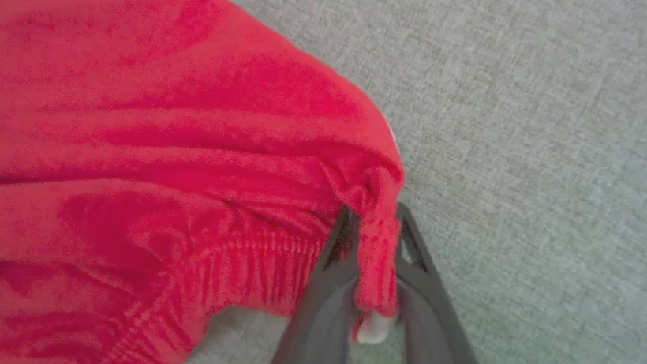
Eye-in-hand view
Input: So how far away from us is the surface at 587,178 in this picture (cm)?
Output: roughly 9.9 cm
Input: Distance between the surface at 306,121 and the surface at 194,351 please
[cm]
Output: roughly 7.0 cm
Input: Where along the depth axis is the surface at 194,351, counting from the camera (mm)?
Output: roughly 110 mm
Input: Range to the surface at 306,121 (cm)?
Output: roughly 10.7 cm
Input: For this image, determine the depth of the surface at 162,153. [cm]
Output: roughly 11.4 cm
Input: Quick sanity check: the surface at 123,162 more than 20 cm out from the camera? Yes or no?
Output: no
